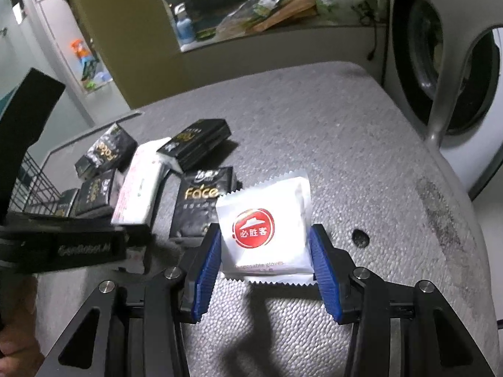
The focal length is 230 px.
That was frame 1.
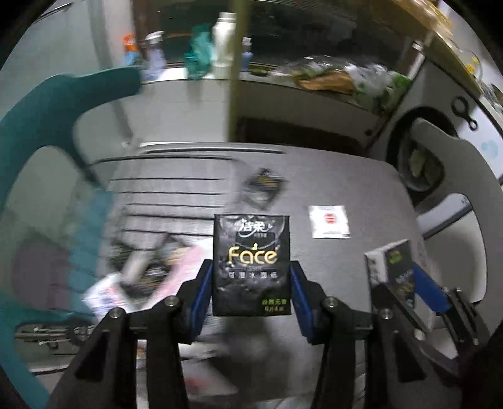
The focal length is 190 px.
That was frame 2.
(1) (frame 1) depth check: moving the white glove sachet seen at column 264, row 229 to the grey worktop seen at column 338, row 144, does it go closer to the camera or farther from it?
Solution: farther
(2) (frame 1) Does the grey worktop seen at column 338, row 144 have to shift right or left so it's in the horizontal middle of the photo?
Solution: left
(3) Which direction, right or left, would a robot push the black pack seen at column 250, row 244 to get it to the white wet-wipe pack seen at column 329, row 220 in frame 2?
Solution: right
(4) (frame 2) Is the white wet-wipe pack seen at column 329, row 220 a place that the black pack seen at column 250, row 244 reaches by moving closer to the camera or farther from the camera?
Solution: farther
